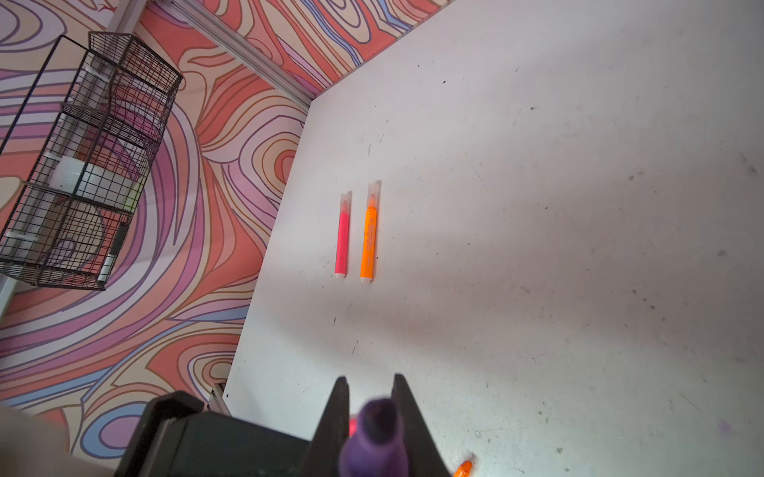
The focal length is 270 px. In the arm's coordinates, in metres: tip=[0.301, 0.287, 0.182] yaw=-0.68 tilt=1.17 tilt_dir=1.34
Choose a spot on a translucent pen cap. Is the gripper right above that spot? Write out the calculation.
Translucent pen cap: pixel (372, 201)
Where the gripper would land: (363, 390)
Offset right in the picture ≈ -0.138 m (as if seen from straight overhead; perspective puts the point's pixel right of the landing spot)
Offset up in the picture ≈ 0.231 m
Picture right, in the arm's axes = (cos(yaw), sin(yaw)) = (cos(-0.68), sin(-0.68)) = (0.778, -0.629)
Picture up, in the arm's axes = (-sin(yaw), cos(yaw)) = (0.629, 0.778)
Move = offset right * picture right + offset up * picture up = -0.138 * (0.778, -0.629) + 0.231 * (0.629, 0.778) = (0.038, 0.267) m
Goal = tip + move = (0.301, 0.287) + (0.038, 0.267) = (0.339, 0.554) m
Distance to move = sqrt(0.038^2 + 0.267^2) = 0.270 m
Lined up (within 0.02 m)? 0.270 >= 0.02, so no
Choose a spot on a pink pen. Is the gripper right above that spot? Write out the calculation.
Pink pen: pixel (340, 267)
Where the gripper would land: (363, 390)
Offset right in the picture ≈ -0.205 m
Offset up in the picture ≈ 0.155 m
Picture right, in the arm's axes = (cos(yaw), sin(yaw)) = (cos(-0.68), sin(-0.68)) = (0.778, -0.629)
Picture up, in the arm's axes = (-sin(yaw), cos(yaw)) = (0.629, 0.778)
Move = offset right * picture right + offset up * picture up = -0.205 * (0.778, -0.629) + 0.155 * (0.629, 0.778) = (-0.062, 0.250) m
Goal = tip + move = (0.301, 0.287) + (-0.062, 0.250) = (0.239, 0.537) m
Distance to move = sqrt((-0.062)^2 + 0.250^2) = 0.258 m
Lined up (within 0.02 m)? 0.258 >= 0.02, so no
